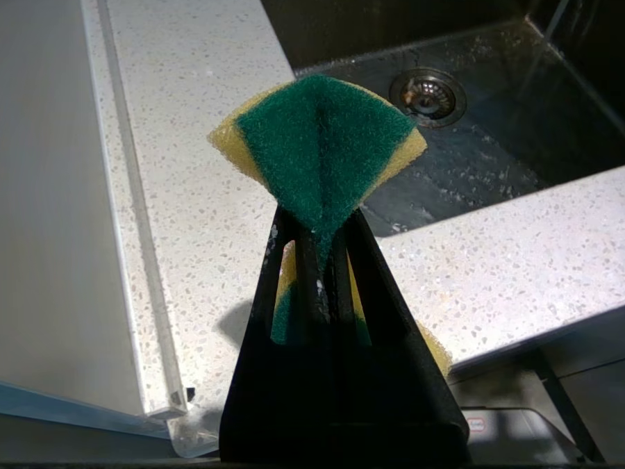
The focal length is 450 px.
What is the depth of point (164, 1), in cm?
48.0
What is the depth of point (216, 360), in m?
0.301
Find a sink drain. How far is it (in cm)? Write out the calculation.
Location: (429, 98)
Endpoints: (400, 74), (458, 119)
Size in the image = √((458 − 400)² + (119 − 74)²) = 73 px
Actual size ≈ 11.7 cm
Distance = focal length × actual size / size in the image = 450 × 11.7 / 73 = 72.1 cm
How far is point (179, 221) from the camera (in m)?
0.351
